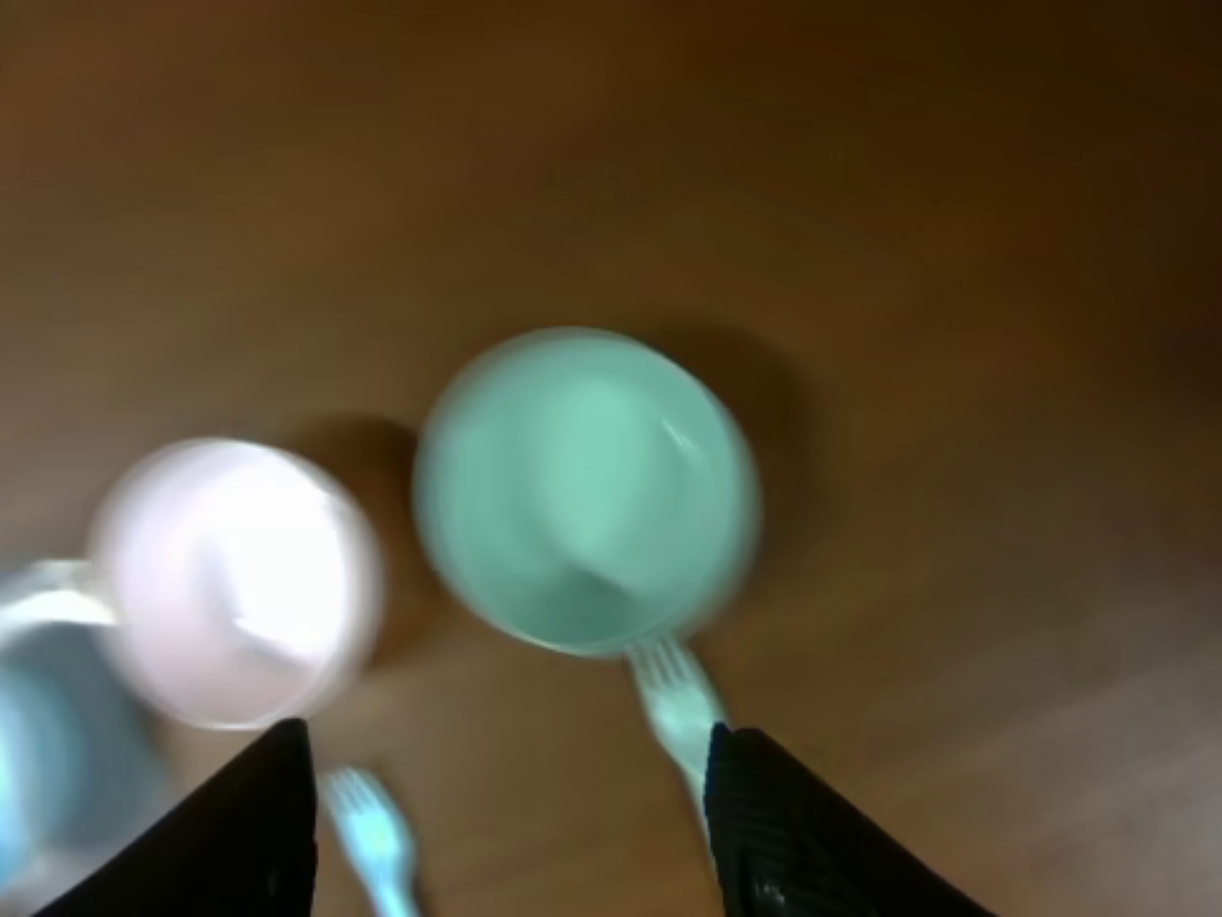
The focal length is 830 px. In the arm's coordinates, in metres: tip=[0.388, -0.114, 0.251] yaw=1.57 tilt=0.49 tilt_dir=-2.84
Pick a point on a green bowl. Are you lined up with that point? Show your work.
Green bowl: at (586, 505)
Spot straight below the gripper: (631, 560)
Error right in the image ≈ -0.020 m
Error up in the image ≈ 0.023 m
Image right, in the arm's axes = (cos(yaw), sin(yaw)) = (cos(1.57), sin(1.57)) = (0.001, 1.000)
Image up, in the arm's axes = (-sin(yaw), cos(yaw)) = (-1.000, 0.001)
Move = error right · image right + error up · image up = -0.020 · (0.001, 1.000) + 0.023 · (-1.000, 0.001) = (-0.023, -0.020) m
New position = tip + move = (0.388, -0.114) + (-0.023, -0.020) = (0.365, -0.134) m
Distance to move = √((-0.023)² + (-0.020)²) = 0.030 m
Lined up (within 0.02 m)? 0.030 ≥ 0.02, so no
